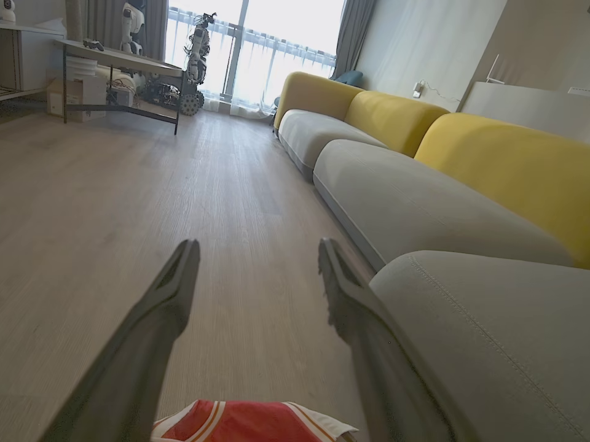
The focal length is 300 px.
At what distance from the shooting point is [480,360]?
0.44 m

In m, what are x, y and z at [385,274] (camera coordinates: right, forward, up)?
(0.189, 0.660, -0.112)

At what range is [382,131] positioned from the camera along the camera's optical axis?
220.7 cm

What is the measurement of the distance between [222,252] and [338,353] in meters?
0.48

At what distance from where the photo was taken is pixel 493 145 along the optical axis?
1409 millimetres

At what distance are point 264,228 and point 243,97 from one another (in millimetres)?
2821

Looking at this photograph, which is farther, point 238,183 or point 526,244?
point 238,183

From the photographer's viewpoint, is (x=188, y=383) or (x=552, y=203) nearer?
(x=188, y=383)

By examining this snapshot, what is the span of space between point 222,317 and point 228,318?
0.053 ft

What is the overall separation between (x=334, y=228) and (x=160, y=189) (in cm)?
81.6

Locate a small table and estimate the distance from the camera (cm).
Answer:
[121, 61], 168.3 cm

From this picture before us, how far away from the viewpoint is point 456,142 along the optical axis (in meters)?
1.60

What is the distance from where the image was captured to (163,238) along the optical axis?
0.98 meters

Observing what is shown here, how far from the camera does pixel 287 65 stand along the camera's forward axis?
356.7 centimetres

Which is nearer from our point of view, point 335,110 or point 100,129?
point 100,129

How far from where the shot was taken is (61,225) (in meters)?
0.88

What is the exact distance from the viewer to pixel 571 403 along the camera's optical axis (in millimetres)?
367

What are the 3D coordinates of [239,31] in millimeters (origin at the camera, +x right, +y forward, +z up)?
(-624, 3255, 2133)
